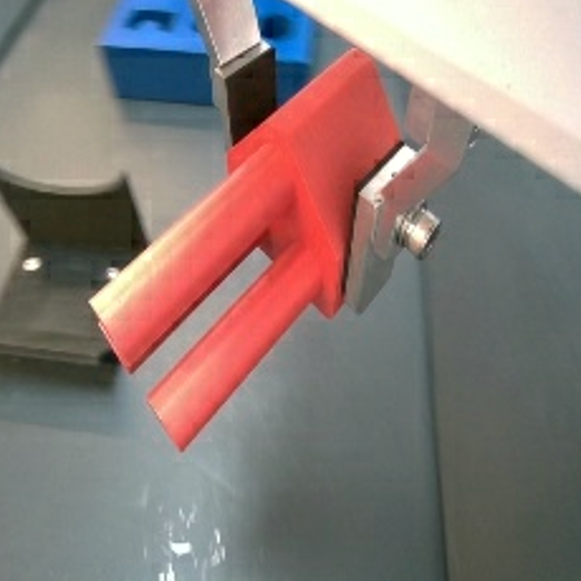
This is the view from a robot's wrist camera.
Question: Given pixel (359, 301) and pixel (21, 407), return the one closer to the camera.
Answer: pixel (359, 301)

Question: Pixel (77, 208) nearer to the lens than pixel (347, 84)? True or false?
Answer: false

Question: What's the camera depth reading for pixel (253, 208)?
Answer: 11.8cm

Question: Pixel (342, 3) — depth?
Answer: 7.9cm

